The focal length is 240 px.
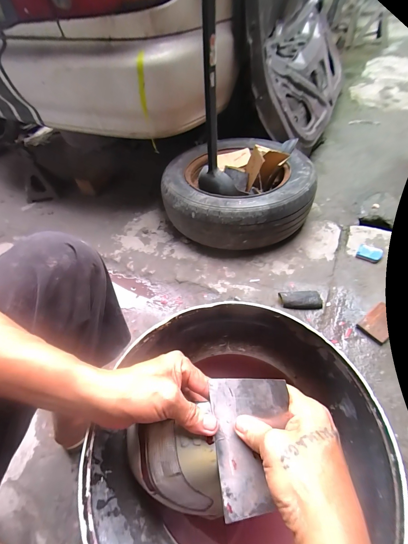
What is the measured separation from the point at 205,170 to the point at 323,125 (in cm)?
84.0

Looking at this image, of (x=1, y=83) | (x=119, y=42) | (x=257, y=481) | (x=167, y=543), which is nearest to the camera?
(x=257, y=481)

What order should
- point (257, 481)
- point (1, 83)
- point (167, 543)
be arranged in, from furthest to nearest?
point (1, 83) > point (167, 543) > point (257, 481)

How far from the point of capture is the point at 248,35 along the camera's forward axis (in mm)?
925

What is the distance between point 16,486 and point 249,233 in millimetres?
858

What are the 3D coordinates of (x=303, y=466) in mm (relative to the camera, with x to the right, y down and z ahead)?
(75, 147, 181)

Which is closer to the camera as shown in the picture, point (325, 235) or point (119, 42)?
point (119, 42)

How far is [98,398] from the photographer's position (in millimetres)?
228

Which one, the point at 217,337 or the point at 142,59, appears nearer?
the point at 217,337

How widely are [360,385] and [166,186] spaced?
81.1cm

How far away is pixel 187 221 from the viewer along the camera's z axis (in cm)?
84.5

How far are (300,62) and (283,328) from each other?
1.465 m

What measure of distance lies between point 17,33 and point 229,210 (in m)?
0.900

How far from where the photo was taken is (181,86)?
845 millimetres

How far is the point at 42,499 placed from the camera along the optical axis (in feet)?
1.663

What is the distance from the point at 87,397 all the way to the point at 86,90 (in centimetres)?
99.1

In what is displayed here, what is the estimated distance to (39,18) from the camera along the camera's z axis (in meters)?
0.719

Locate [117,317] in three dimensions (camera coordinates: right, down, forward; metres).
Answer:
(-0.179, 0.094, 0.496)

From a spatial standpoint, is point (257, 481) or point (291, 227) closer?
point (257, 481)

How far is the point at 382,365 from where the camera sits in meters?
0.601

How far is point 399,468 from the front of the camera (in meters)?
0.215

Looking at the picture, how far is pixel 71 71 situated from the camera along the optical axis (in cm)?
79.3

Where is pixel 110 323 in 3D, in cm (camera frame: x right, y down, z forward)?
(-18.1, 10.0, 46.5)
